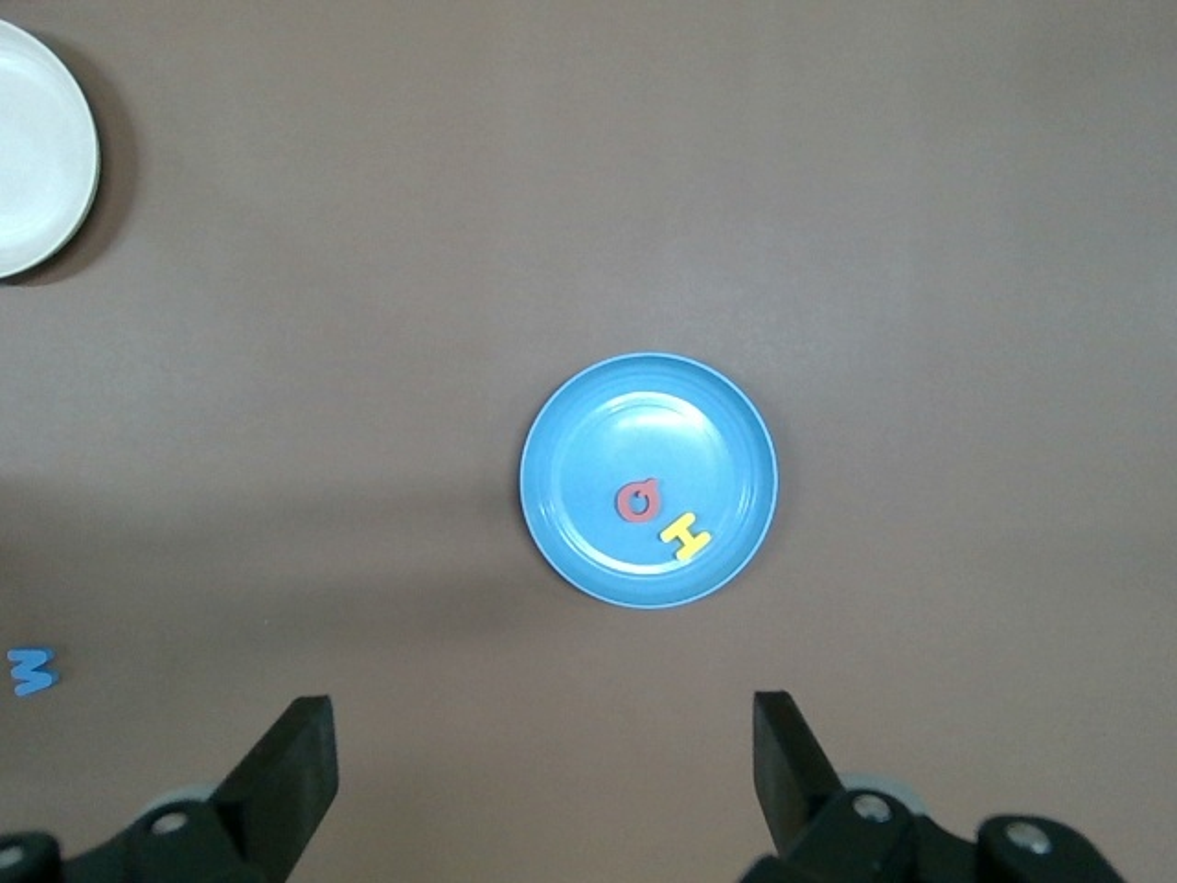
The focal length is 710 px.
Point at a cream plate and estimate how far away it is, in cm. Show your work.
Location: (37, 148)
Opposite edges: (51, 50), (51, 256)
Span in pixels = 256 - 50 = 206 px
Real span: about 15.4 cm
Distance from the camera = focal length * real span / span in pixels = 710 * 15.4 / 206 = 53.1 cm
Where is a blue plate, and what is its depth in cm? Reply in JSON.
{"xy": [626, 414], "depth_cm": 56.0}
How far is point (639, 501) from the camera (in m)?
0.563
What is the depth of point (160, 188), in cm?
55.8
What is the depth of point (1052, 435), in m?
0.565
